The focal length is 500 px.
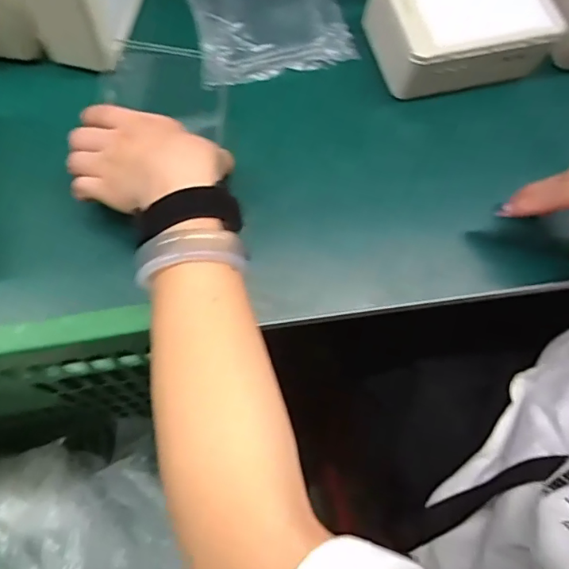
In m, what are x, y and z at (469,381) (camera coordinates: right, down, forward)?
(0.174, 0.091, 0.502)

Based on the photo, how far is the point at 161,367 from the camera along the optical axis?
0.263 meters

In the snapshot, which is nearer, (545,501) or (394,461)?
(545,501)

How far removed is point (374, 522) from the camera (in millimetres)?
500

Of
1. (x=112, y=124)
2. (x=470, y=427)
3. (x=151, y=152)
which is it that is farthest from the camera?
(x=470, y=427)

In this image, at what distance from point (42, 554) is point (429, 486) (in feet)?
1.322

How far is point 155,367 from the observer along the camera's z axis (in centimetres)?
26.3

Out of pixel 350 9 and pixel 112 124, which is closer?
pixel 112 124

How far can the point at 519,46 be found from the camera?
0.428 meters

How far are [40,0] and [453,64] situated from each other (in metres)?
0.340

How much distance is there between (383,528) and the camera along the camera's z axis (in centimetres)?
49.9

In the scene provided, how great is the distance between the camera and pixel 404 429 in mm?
514

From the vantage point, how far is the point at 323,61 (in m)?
0.462

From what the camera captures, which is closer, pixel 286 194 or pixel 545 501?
pixel 545 501

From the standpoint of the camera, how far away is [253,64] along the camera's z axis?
0.450 m

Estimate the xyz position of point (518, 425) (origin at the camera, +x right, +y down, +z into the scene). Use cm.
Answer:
(20.4, 12.4, 47.0)

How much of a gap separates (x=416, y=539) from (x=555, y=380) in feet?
0.632

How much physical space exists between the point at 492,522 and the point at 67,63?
21.36 inches

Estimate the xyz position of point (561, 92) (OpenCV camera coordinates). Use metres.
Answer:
(0.261, -0.184, 0.492)

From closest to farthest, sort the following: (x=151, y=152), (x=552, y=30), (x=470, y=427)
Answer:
(x=151, y=152) → (x=552, y=30) → (x=470, y=427)

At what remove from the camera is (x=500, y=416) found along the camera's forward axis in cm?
48.2

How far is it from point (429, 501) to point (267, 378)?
298 millimetres

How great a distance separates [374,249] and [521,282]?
0.136 m
